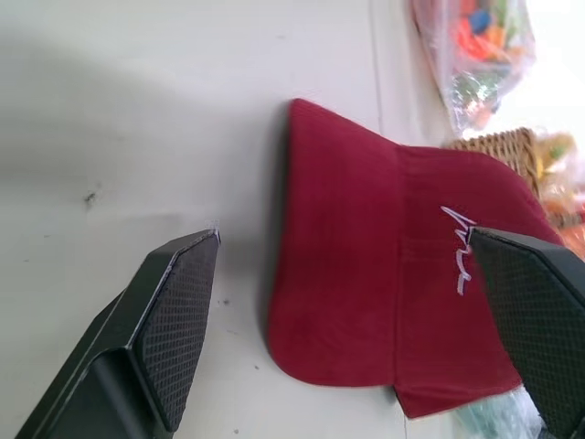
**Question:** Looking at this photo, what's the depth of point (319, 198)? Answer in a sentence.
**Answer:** The camera is separated from point (319, 198) by 157 mm.

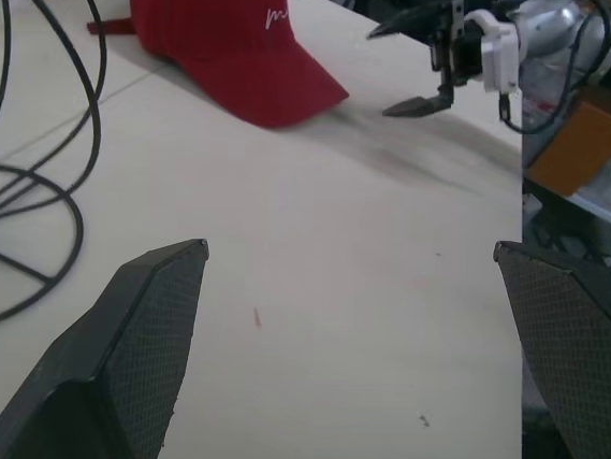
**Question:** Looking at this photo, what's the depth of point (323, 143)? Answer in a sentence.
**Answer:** The camera is separated from point (323, 143) by 416 mm.

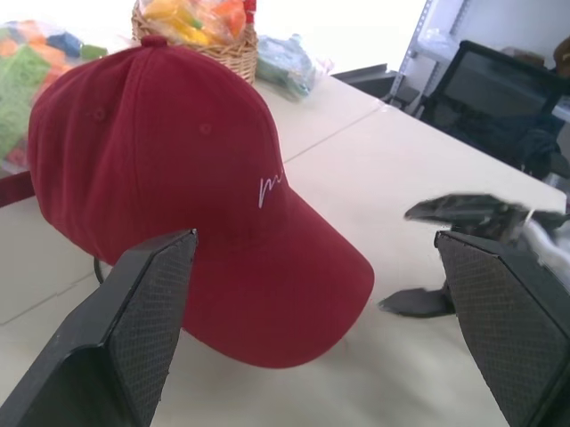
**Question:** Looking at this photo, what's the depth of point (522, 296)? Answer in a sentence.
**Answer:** The camera is separated from point (522, 296) by 66 mm.

